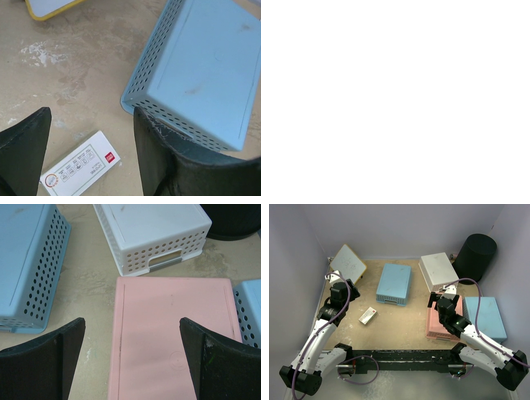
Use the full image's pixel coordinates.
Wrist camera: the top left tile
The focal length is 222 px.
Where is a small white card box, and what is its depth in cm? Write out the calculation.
Position in the image: (81, 175)
Endpoints: (49, 194), (111, 145)
Size in pixels = √((111 − 49)² + (194 − 145)²) = 79 px
True size ≈ 11.0 cm
Depth = focal length × true size / size in pixels = 222 × 11.0 / 79 = 30.9 cm
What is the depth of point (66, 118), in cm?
36.6
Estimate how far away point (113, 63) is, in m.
0.415
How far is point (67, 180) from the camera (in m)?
0.312
